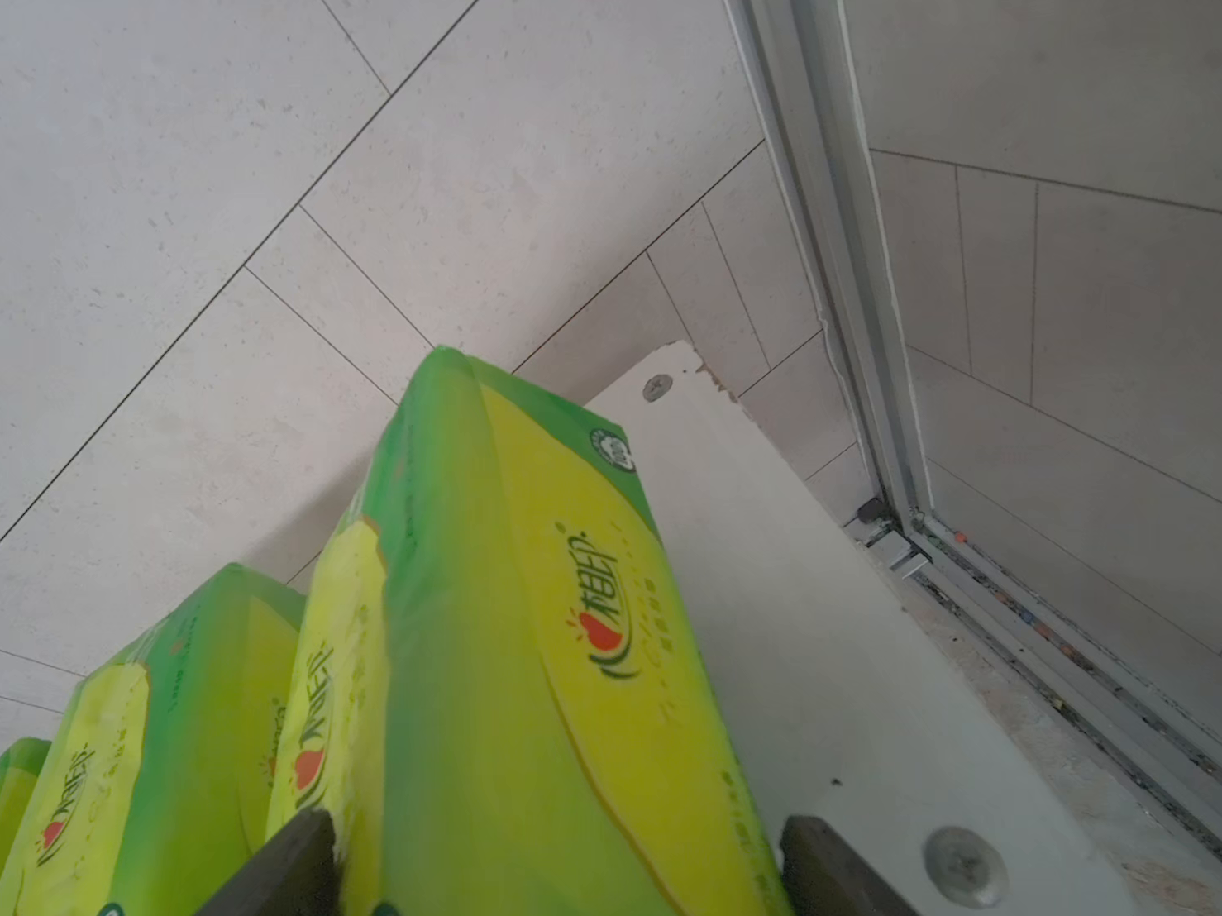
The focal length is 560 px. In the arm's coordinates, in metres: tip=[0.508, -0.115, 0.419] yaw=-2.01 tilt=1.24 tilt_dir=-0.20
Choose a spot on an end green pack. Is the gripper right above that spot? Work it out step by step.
End green pack: at (558, 640)
Going straight down, the gripper lands at: (556, 836)
Gap right in the image ≈ 0.014 m
Gap up in the image ≈ 0.022 m
Image right, in the arm's axes = (cos(yaw), sin(yaw)) = (cos(-2.01), sin(-2.01)) = (-0.425, -0.905)
Image up, in the arm's axes = (-sin(yaw), cos(yaw)) = (0.905, -0.425)
Move = gap right * image right + gap up * image up = 0.014 * (-0.425, -0.905) + 0.022 * (0.905, -0.425) = (0.014, -0.022) m
Target = tip + move = (0.508, -0.115) + (0.014, -0.022) = (0.522, -0.137) m
Distance to move = sqrt(0.014^2 + (-0.022)^2) = 0.026 m
Lined up (within 0.02 m)? 0.026 >= 0.02, so no
